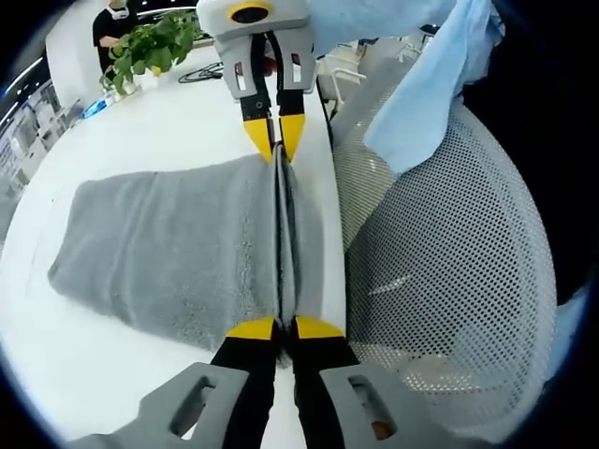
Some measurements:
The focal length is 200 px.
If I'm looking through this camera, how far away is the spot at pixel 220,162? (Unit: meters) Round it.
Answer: 0.24 m
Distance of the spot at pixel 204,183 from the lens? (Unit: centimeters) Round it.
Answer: 20 cm
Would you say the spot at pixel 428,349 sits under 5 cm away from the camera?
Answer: no
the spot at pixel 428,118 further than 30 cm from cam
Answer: no
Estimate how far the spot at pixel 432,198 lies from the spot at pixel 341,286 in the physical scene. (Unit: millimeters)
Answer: 117 mm
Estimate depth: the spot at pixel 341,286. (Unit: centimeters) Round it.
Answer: 17 cm
